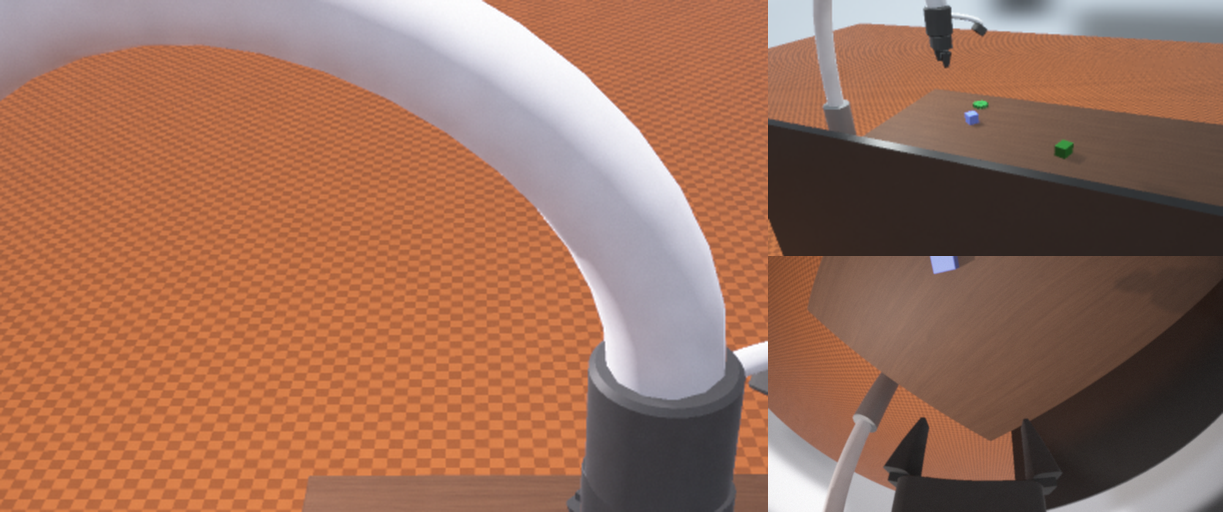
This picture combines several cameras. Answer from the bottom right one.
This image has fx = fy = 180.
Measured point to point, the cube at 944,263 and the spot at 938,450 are 79.9 inches apart.
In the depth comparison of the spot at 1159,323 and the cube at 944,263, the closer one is the cube at 944,263.
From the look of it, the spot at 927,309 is 11.0 inches from the camera.
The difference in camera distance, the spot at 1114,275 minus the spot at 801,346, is -29.4 inches.
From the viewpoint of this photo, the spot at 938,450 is 75.7 inches away.
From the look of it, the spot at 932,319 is 11.5 inches from the camera.
